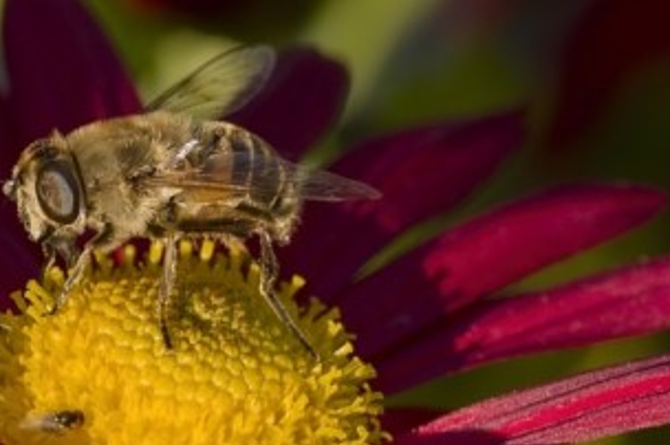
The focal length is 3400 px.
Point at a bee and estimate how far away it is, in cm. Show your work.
Location: (170, 181)
Endpoints: (7, 194), (369, 186)
Size in pixels = √((369 − 7)² + (194 − 186)²) = 362 px
Real size ≈ 1.3 cm
Distance = focal length × real size / size in pixels = 3400 × 1.3 / 362 = 12.2 cm
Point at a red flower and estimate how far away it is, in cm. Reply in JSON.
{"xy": [254, 428], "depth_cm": 12.5}
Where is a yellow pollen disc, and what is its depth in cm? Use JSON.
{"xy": [181, 410], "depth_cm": 12.4}
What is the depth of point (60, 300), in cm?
12.5
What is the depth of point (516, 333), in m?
0.130
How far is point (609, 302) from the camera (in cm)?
12.8
